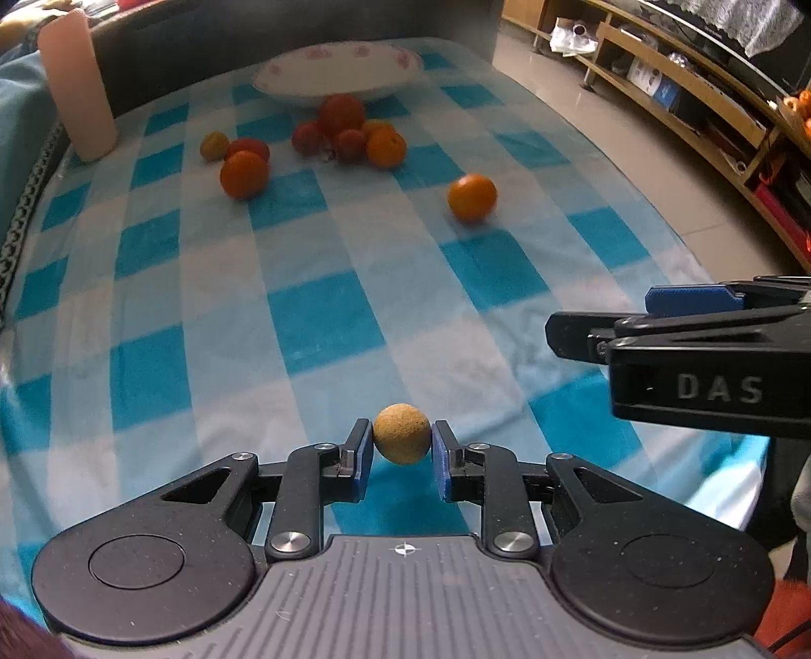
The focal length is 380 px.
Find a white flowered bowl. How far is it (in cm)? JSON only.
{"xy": [337, 71], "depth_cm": 35.6}
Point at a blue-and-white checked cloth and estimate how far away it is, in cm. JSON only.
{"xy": [315, 315], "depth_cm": 21.2}
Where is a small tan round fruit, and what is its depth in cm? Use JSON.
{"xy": [402, 434], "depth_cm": 14.4}
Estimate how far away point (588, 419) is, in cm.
19.1
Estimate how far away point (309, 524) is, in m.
0.068
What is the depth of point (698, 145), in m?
0.775
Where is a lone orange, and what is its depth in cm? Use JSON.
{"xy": [472, 196], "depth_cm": 23.9}
